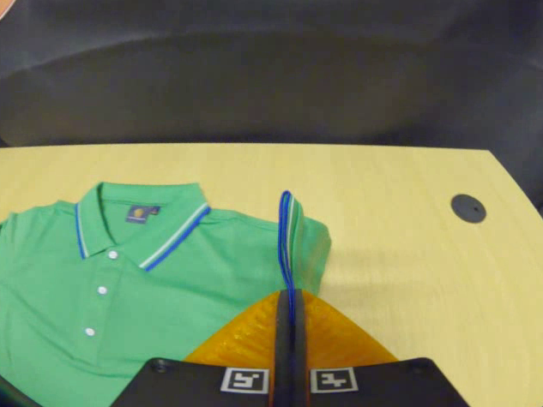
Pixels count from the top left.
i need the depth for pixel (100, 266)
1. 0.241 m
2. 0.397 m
1
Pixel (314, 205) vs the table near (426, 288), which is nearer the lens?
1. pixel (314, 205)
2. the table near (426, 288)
2
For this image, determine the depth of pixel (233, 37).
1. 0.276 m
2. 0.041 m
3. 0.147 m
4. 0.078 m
1
